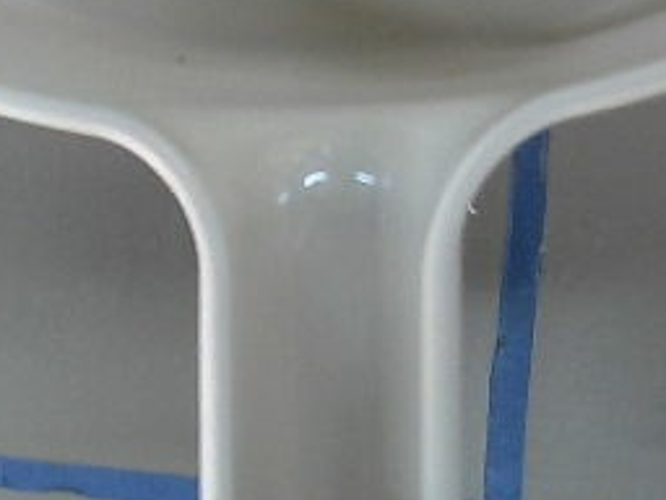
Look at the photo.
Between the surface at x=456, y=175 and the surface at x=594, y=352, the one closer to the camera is the surface at x=456, y=175.
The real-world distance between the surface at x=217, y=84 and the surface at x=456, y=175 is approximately 3.8 centimetres.
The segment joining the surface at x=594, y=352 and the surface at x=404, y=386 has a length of 18.5 centimetres.
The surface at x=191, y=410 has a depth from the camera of 32.9 centimetres.
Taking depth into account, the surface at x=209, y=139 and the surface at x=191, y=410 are 19.2 centimetres apart.
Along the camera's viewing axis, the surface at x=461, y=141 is 14.6 centimetres out.
